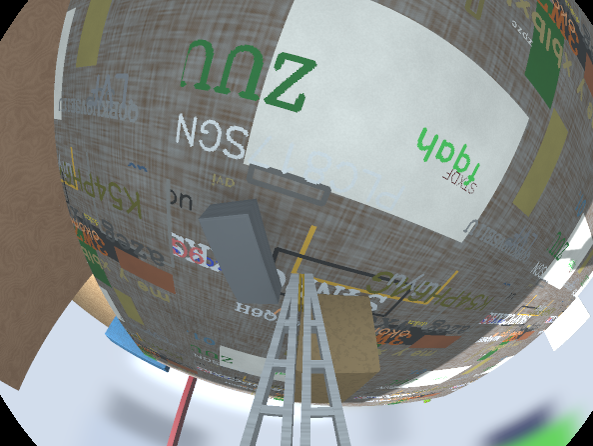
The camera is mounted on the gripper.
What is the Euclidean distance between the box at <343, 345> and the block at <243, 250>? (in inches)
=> The straight-line distance between the box at <343, 345> and the block at <243, 250> is 2.8 in.
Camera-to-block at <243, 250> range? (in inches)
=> The block at <243, 250> is at a depth of 3.7 in.
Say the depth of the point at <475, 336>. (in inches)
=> The range from the camera to the point at <475, 336> is 6.5 in.
